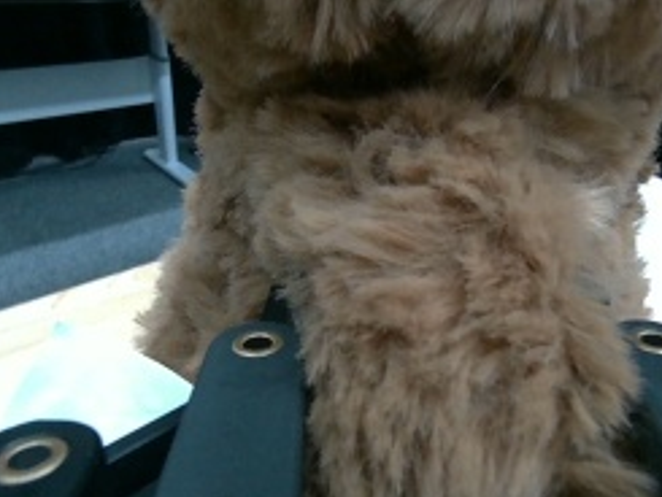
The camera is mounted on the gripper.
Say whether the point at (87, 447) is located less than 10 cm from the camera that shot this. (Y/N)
Y
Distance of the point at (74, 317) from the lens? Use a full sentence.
Measured from the camera, the point at (74, 317) is 42.6 cm away.
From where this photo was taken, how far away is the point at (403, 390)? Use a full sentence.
The depth at the point at (403, 390) is 6.6 cm.
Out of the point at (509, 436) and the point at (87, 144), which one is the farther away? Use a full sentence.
Of the point at (509, 436) and the point at (87, 144), the more distant from the viewpoint is the point at (87, 144).
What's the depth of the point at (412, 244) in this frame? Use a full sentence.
The z-distance from the camera to the point at (412, 244) is 7.3 cm.
